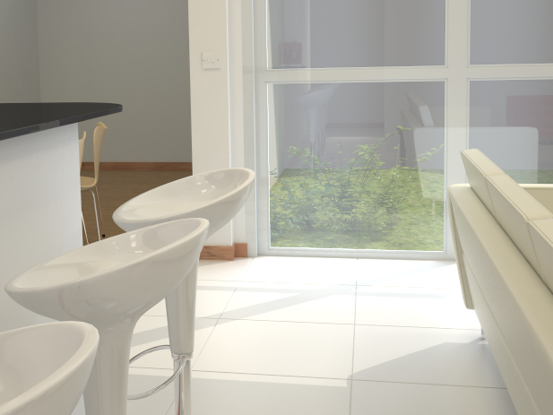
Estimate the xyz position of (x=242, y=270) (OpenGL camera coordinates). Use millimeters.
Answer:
(-222, -401, -5152)

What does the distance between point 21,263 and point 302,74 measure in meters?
3.42

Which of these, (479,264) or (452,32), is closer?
(479,264)

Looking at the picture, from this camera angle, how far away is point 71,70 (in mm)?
9564

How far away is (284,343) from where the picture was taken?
3870 millimetres

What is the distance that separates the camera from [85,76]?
9560mm

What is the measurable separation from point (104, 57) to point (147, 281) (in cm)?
839

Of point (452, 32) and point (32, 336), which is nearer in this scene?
point (32, 336)

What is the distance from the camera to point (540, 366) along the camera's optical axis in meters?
1.88

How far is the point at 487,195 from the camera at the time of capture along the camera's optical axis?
3.11 metres

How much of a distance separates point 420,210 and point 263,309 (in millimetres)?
1517

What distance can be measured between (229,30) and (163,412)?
113 inches

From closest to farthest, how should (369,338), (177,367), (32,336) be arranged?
1. (32,336)
2. (177,367)
3. (369,338)

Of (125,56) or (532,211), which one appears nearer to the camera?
(532,211)

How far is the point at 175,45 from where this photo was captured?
369 inches

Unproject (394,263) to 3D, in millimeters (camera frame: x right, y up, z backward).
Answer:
(767, -357, -5324)

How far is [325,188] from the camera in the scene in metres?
5.40

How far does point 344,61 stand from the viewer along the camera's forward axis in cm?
522

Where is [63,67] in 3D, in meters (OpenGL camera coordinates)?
(-2.64, 1.73, -9.57)

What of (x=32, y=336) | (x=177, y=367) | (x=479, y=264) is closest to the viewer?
(x=32, y=336)

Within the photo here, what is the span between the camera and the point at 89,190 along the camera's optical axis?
5645mm

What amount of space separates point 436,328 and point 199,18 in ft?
8.09

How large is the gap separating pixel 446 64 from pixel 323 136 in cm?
91
